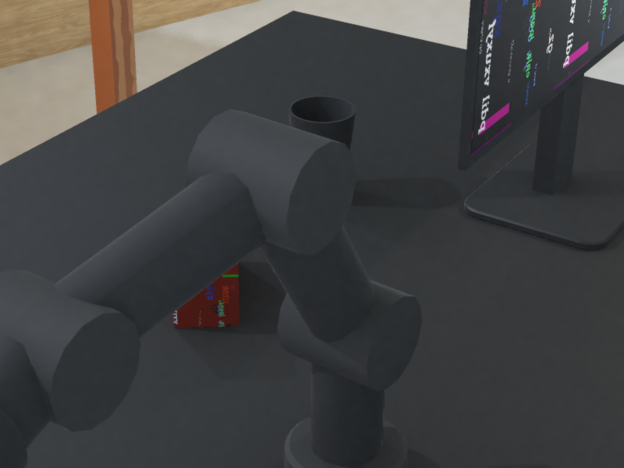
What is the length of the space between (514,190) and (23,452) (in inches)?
34.74

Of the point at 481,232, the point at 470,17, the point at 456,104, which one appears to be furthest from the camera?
the point at 456,104

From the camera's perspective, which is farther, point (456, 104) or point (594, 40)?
point (456, 104)

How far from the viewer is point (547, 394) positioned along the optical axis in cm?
118.5

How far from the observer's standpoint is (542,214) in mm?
1461

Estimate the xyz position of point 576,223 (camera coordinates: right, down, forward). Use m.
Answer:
(0.287, -0.011, 1.444)

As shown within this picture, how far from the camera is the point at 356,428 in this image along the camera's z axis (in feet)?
3.352

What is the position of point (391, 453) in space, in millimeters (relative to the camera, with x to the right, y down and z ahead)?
(63, 174, 1054)

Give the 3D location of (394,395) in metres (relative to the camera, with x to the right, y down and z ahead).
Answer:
(0.073, 0.143, 1.181)

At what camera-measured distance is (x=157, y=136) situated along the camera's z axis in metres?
1.646

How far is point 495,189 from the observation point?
151.1 centimetres

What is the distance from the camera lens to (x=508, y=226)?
57.10 inches

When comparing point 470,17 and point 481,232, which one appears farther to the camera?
point 481,232

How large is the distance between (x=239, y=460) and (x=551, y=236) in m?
0.492

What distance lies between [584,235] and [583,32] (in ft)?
0.708

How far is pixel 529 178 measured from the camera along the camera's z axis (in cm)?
153.8

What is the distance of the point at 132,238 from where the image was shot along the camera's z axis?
0.811 meters

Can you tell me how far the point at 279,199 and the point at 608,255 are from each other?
680 mm

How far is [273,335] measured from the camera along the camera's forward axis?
1.263 m

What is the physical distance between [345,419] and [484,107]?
1.194 ft

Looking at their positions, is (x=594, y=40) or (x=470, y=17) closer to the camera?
(x=470, y=17)

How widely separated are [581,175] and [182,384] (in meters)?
0.594

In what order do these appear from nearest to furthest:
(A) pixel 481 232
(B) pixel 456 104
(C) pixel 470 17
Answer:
(C) pixel 470 17 < (A) pixel 481 232 < (B) pixel 456 104
